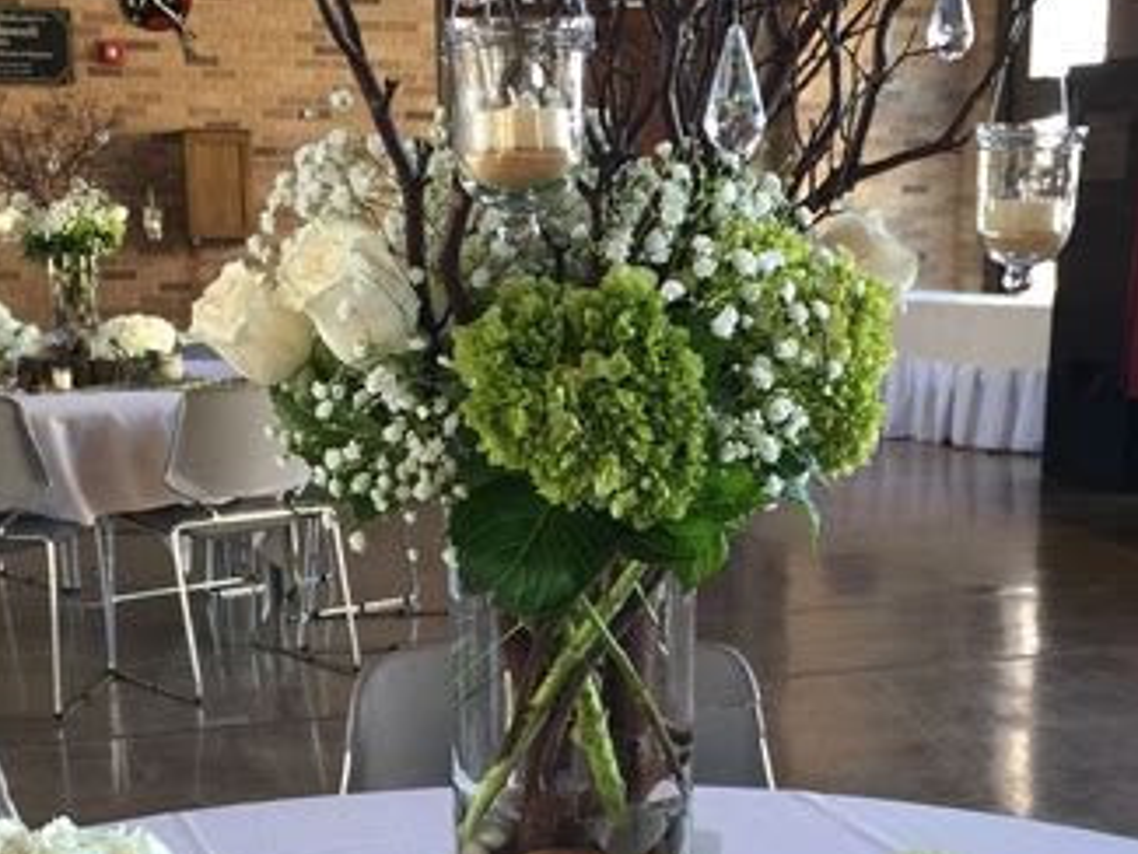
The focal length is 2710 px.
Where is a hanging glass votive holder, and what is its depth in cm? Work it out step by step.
Pixel: (516, 99)
Endpoints: (516, 190), (519, 19)
Apparent span = sqrt((519 - 516)^2 + (190 - 19)^2) = 171 px
Physical span ≈ 7.9 cm
Distance = focal length * physical span / apparent span = 2710 * 7.9 / 171 = 125.2 cm
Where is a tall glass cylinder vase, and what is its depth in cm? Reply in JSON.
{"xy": [579, 789], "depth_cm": 133.3}
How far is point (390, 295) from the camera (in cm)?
125.8
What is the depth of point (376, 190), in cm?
133.5
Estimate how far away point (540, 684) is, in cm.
132.4
